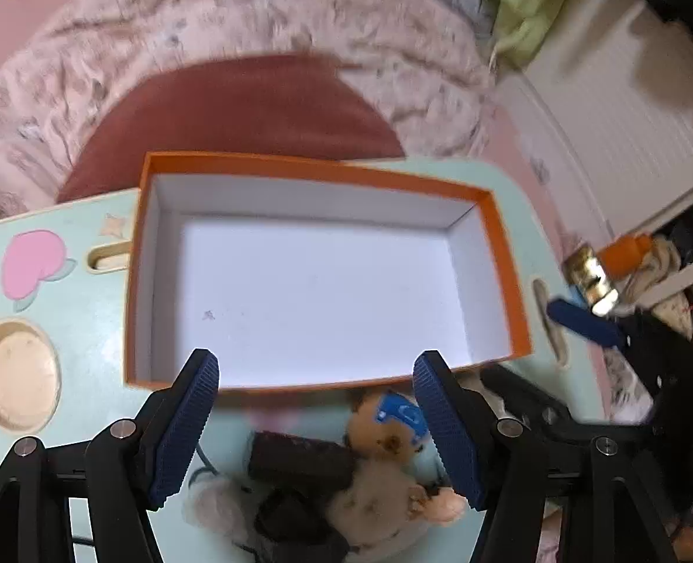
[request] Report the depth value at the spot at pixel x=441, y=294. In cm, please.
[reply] Around 28.9 cm
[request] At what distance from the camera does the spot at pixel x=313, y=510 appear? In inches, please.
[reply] Around 7.0 in
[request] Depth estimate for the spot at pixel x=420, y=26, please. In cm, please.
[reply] Around 69.9 cm
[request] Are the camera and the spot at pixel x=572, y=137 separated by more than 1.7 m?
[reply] No
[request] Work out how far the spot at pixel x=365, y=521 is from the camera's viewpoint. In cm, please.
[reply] Around 18.1 cm
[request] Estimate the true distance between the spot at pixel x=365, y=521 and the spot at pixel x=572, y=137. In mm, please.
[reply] Around 903 mm
